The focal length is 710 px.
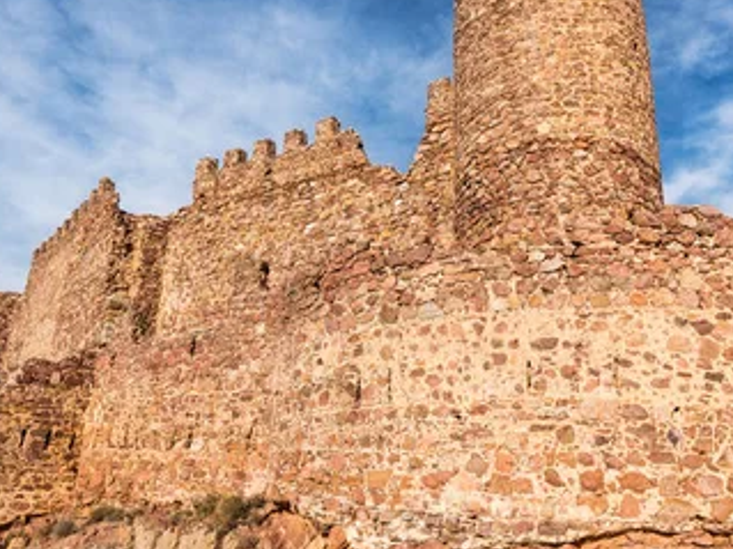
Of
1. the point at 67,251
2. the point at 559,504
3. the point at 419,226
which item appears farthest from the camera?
the point at 67,251

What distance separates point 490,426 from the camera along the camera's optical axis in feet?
25.2

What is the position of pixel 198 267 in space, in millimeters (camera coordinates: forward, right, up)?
(18374, -4189, 175)

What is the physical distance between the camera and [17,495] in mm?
14432

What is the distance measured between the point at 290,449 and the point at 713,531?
18.1 feet

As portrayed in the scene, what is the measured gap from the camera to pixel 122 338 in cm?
1863

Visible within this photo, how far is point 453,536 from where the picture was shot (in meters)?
7.44

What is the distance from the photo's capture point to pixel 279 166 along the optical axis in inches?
690

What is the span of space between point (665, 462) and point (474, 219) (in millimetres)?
5390

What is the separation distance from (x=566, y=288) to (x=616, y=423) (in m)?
1.56

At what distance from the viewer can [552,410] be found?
24.5 ft

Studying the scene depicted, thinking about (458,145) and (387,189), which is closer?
(458,145)

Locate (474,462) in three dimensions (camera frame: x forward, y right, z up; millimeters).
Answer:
(7618, 1172, -2026)

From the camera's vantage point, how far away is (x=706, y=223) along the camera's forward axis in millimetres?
7768

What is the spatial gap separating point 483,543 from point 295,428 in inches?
140

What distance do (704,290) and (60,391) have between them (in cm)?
1332

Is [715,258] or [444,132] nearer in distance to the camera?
[715,258]

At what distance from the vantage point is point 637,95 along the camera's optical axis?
11.3 meters

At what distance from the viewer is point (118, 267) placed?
65.5 feet

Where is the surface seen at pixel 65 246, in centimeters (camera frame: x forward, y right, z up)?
(2463, -998, 92)

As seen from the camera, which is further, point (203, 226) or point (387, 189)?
point (203, 226)

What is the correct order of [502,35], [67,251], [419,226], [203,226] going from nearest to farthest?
[502,35] < [419,226] < [203,226] < [67,251]

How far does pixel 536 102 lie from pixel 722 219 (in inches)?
163
